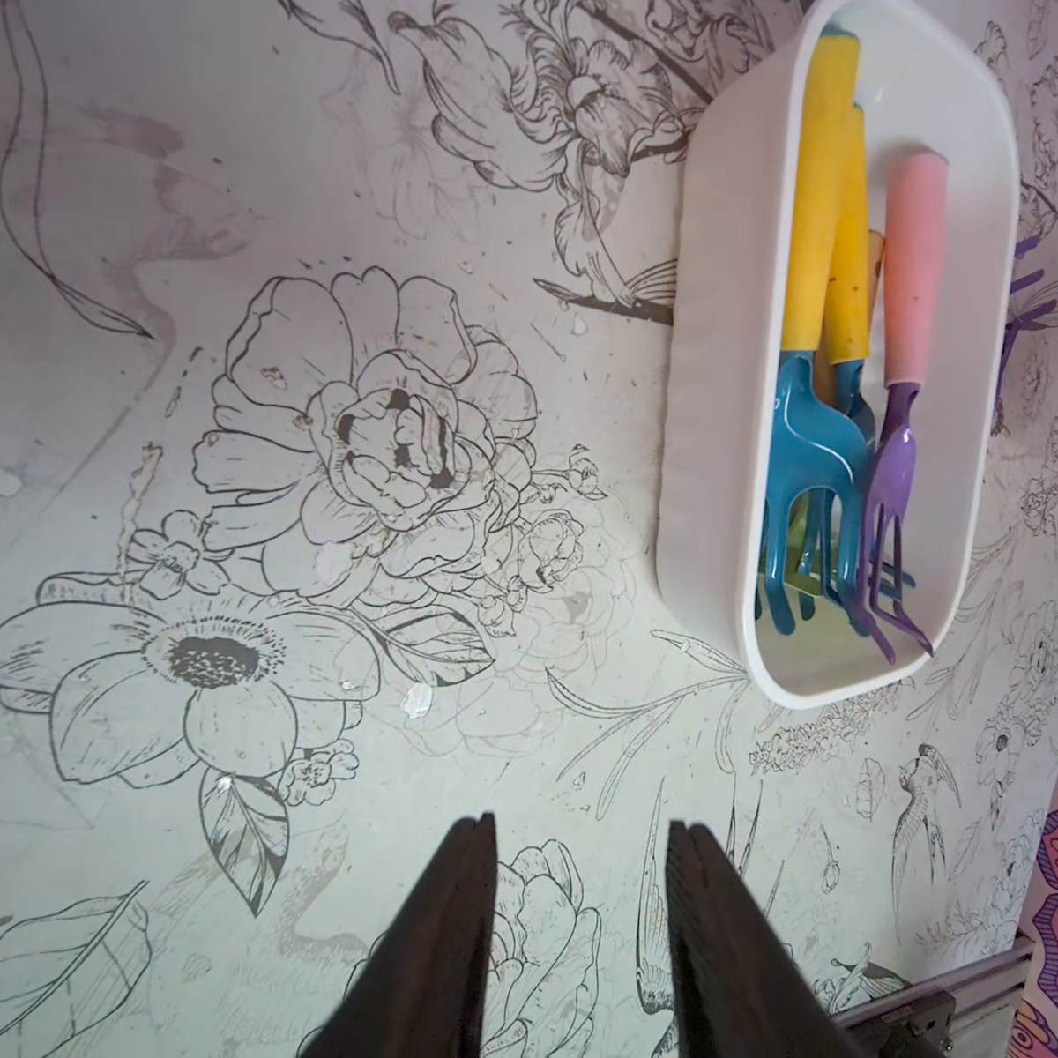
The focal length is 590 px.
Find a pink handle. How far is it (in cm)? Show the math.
Pixel: (916, 196)
Opposite edges: (908, 381), (918, 153)
Span in the image = √((918 - 908)² + (381 - 153)²) = 228 px
Actual span ≈ 10.1 cm
Distance = focal length · actual span / span in the image = 590 · 10.1 / 228 = 26.1 cm
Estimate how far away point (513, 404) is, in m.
0.219
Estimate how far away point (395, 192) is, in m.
0.188
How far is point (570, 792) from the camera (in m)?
0.260
